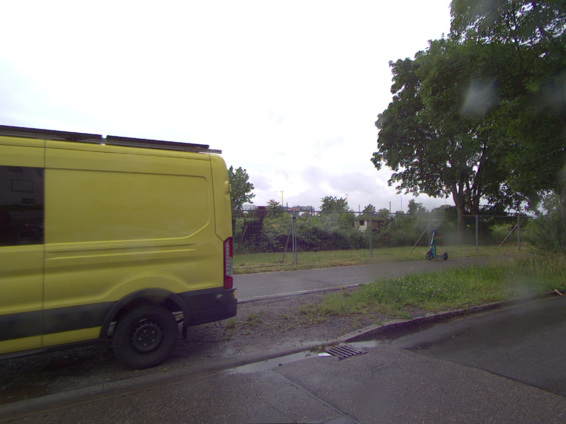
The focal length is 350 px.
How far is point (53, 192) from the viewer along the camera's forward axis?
11.5ft

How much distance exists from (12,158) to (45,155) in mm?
258

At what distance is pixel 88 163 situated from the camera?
12.0ft

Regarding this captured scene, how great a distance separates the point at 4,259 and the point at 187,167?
194cm

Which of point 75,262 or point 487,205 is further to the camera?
point 487,205

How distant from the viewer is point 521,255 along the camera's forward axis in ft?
37.4

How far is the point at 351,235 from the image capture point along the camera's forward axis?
23.4 metres

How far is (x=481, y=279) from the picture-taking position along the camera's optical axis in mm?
8509

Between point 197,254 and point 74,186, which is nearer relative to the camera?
point 74,186

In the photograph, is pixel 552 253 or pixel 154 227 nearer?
pixel 154 227

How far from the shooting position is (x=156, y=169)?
400 cm

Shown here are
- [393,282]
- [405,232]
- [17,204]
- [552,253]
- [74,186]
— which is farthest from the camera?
[405,232]

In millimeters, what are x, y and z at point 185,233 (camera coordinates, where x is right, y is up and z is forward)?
(-1152, -240, 4124)

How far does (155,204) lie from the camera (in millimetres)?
3971

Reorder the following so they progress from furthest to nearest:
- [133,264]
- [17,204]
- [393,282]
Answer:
[393,282] > [133,264] > [17,204]

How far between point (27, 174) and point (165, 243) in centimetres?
146

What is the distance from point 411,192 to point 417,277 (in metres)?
29.0

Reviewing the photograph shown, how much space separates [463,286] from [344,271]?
3.12 metres

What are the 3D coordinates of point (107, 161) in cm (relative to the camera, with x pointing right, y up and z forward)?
(-187, 52, 375)

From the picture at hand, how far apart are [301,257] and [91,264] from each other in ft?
31.9

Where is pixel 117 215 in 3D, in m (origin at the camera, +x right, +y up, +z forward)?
(-1.78, -0.03, 3.78)

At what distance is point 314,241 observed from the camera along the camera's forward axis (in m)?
21.1

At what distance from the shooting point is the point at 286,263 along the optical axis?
443 inches
